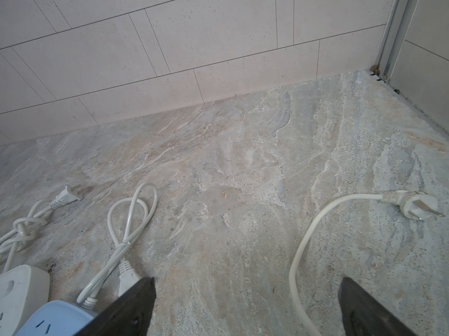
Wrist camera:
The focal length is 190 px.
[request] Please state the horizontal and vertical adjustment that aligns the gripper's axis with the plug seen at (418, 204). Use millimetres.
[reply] 198 millimetres right, then 28 millimetres down
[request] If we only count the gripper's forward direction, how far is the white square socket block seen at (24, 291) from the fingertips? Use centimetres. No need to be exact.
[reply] 9 centimetres
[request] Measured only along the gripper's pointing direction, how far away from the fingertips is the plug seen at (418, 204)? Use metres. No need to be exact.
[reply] 0.11 metres
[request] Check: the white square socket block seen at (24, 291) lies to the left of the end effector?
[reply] yes
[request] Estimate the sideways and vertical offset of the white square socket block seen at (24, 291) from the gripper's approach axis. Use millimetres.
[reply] 256 millimetres left, then 121 millimetres down
